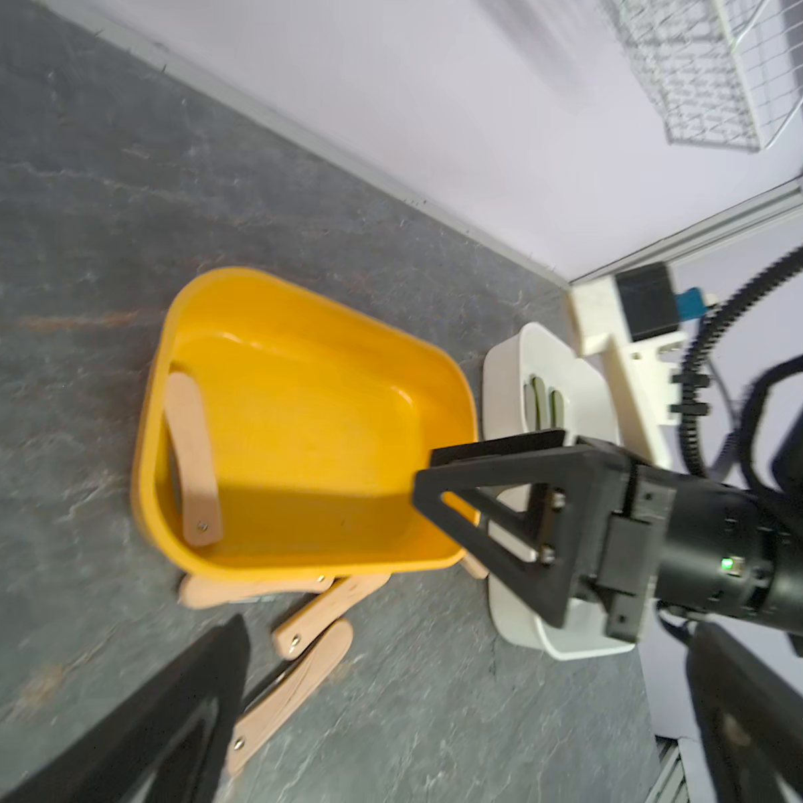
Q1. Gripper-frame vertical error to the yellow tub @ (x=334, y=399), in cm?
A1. down: 8.1

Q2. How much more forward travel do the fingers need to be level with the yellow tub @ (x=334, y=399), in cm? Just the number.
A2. 26.6

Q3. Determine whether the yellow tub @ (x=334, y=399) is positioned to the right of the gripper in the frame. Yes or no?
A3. No.

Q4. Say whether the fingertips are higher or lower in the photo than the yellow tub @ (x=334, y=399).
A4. Lower.

